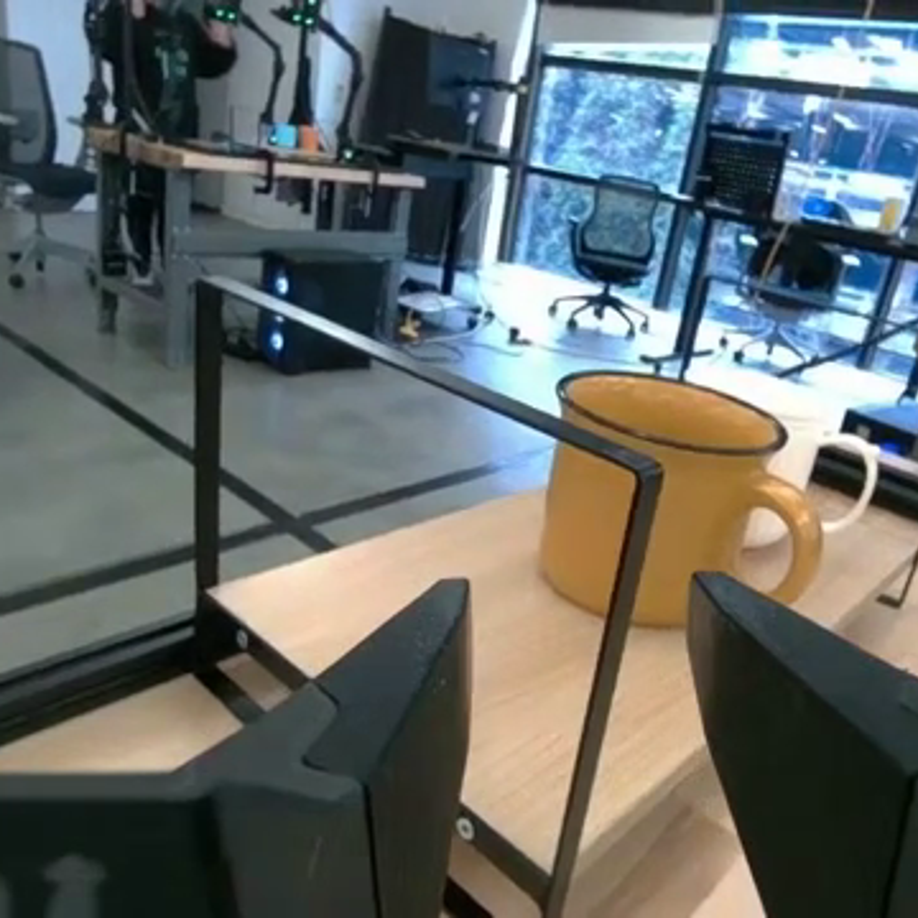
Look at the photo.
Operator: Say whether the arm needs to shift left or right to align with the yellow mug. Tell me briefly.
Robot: The yellow mug? right.
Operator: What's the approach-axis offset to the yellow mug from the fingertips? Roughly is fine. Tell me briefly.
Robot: 301 mm in the pointing direction.
